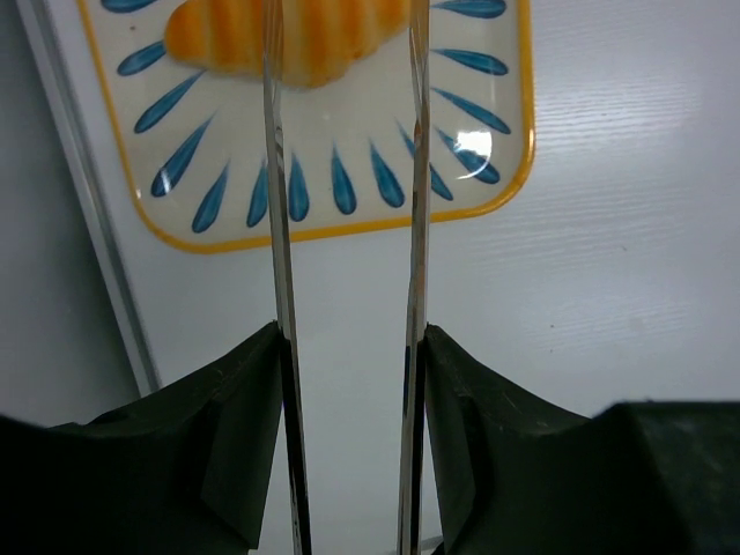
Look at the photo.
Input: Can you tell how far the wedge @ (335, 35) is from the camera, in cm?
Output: 24.6 cm or so.
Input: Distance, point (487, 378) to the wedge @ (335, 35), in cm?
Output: About 21.9 cm.
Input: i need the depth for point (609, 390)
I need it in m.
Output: Approximately 0.358 m.
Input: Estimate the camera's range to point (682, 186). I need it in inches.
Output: It's 12.4 in away.
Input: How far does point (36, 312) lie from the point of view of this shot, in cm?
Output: Roughly 32.9 cm from the viewpoint.
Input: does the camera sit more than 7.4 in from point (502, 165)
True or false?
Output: True
